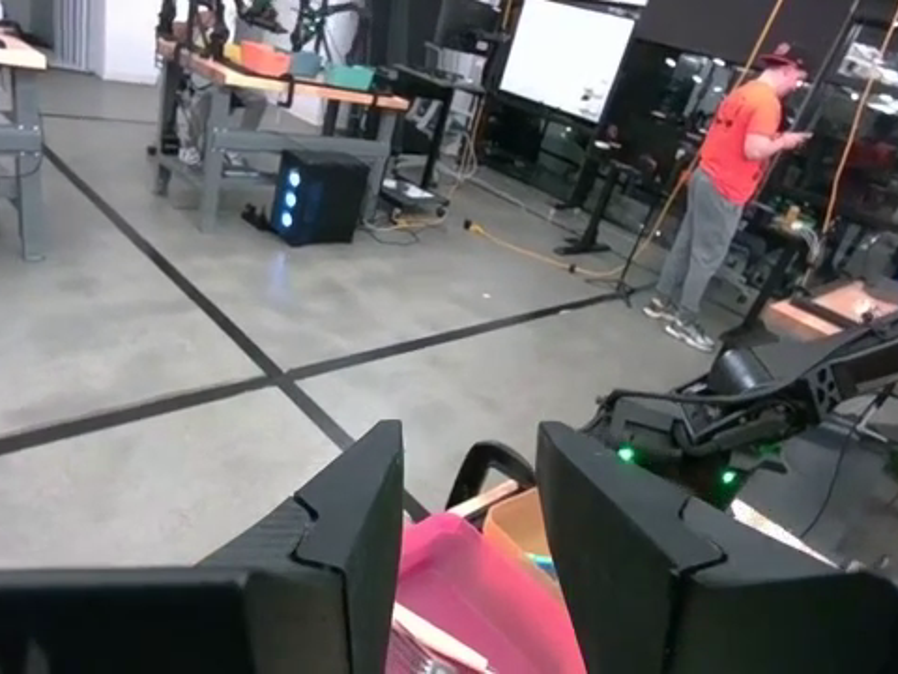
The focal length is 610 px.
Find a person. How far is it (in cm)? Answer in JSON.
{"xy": [730, 188], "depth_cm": 322.0}
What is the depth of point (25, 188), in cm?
245.2
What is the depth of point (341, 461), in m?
0.088
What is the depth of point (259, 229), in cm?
353.5
